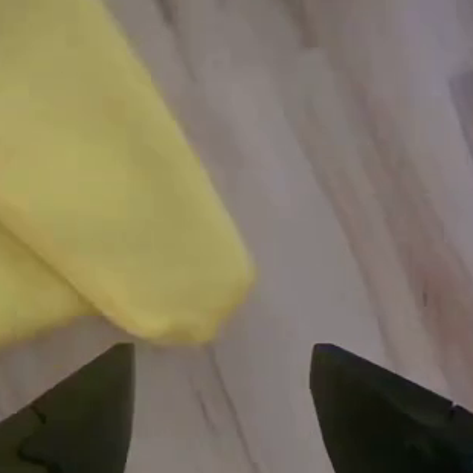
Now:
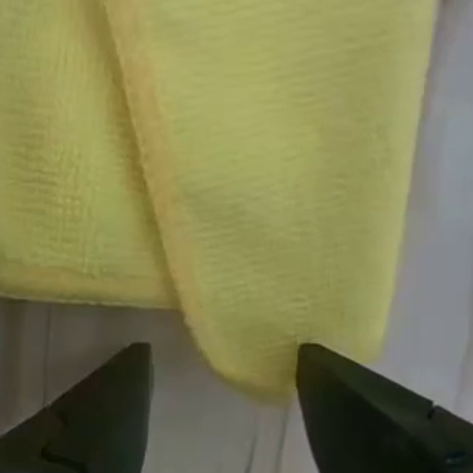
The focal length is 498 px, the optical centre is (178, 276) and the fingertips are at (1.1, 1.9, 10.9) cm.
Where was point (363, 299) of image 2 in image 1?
[219, 253]
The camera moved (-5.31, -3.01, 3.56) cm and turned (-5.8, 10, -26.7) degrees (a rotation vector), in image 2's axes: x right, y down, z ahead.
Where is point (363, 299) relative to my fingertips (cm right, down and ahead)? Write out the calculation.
In image 1: (219, 253)
Lens distortion: small
With the camera's turn undone = (219, 253) rotated by (5.8, -10, 26.7) degrees = (153, 205)
Parallax in x = 153 − 363 = -210 px
Pixels from centre = 153 − 178 = -25 px
Depth = (focal length × move right − pixels from centre × move ahead) ÷ parallax = (498 × (-5.31) − (-25) × 3.56) ÷ (-210) = (-2644.38 − (-89)) ÷ (-210) = -2555.38 ÷ (-210) = 12.2 cm
Right of the camera = (x − centre x) × depth ÷ focal length = (363 − 178) × 12.2 ÷ 498 = 4.5 cm
Down from the camera = (y − centre y) × depth ÷ focal length = (299 − 276) × 12.2 ÷ 498 = 0.6 cm
From the fingertips = (right, down, depth) − fingertips = (4.5, 0.6, 12.2) − (1.1, 1.9, 10.9) = (3.4, -1.3, 1.3) cm
Would closing now pinch that exact spot? no
